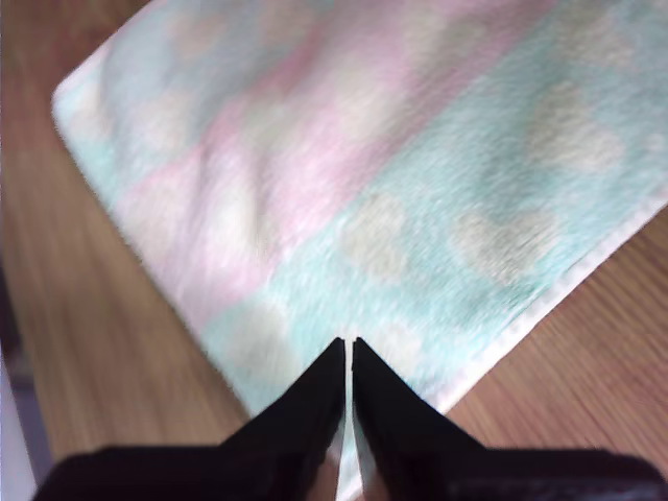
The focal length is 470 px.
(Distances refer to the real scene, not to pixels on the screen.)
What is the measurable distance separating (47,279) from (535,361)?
0.228m

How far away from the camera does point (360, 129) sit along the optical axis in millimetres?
200

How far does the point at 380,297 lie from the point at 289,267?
41mm

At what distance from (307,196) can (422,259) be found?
0.057 metres

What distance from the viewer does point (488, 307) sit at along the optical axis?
162mm

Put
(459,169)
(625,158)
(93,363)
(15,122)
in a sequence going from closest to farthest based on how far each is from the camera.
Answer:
(625,158), (459,169), (93,363), (15,122)

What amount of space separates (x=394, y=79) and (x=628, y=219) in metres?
0.106

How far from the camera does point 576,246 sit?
15.7cm

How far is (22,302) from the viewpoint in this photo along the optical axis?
239 mm

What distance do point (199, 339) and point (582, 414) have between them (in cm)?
14.8

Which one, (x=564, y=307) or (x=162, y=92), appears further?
(x=162, y=92)

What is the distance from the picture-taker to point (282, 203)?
0.673 ft

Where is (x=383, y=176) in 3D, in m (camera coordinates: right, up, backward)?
(0.017, 0.031, -0.193)

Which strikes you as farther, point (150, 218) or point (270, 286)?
point (150, 218)

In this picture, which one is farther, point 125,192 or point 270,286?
point 125,192

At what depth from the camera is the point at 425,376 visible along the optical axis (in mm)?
165

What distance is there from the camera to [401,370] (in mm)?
168

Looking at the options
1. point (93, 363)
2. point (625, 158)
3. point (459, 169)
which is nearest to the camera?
point (625, 158)

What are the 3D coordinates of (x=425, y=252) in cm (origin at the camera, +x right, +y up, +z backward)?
(3.2, 0.0, -18.1)

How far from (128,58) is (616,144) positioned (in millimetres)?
228

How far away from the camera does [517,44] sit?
18.3 centimetres

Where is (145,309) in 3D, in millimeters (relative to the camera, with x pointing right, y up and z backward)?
(-89, -26, -216)

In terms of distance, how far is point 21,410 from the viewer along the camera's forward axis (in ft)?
0.778
